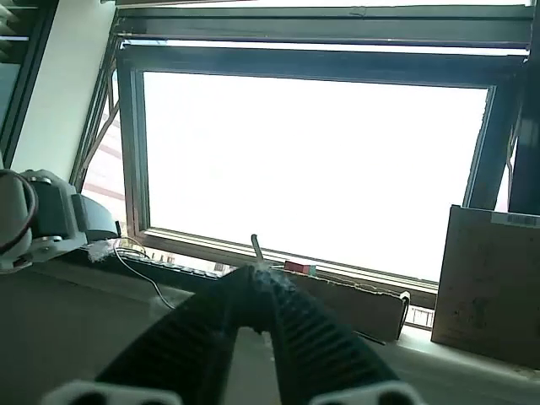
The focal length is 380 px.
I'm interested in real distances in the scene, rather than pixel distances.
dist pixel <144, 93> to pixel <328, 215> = 522 mm
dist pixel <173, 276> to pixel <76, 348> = 205 mm
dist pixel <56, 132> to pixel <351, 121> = 585 mm
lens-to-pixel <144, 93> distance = 904 mm
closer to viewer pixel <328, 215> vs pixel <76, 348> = Pixel <76, 348>
